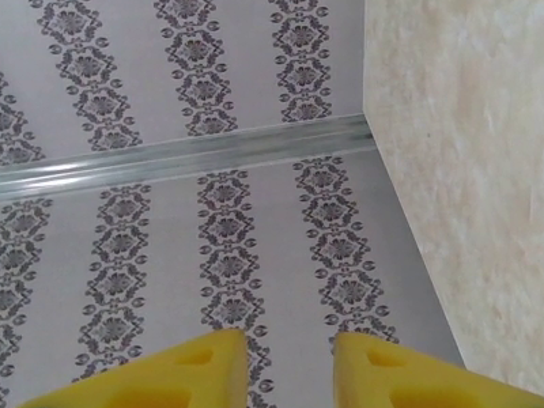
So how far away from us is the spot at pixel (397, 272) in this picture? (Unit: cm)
62 cm
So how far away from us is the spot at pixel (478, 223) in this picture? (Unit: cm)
38 cm
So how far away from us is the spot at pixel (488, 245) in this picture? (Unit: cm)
36 cm
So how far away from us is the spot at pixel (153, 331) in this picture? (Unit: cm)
60 cm
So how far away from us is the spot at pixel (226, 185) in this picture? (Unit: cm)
73 cm
